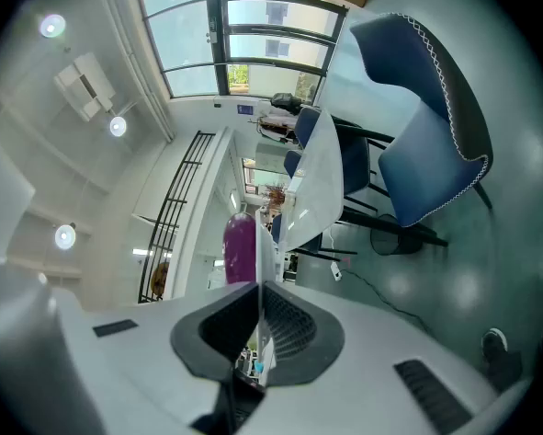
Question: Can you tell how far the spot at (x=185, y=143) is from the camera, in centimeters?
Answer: Somewhere near 397 cm.

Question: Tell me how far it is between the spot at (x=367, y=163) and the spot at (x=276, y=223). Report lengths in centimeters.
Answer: About 115 cm.

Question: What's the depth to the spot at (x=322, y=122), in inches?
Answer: Estimated at 24 in.

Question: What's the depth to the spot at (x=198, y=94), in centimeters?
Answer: Around 296 cm.

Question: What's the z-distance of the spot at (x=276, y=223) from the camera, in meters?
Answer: It's about 1.63 m away.

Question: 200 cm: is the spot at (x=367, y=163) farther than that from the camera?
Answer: No.

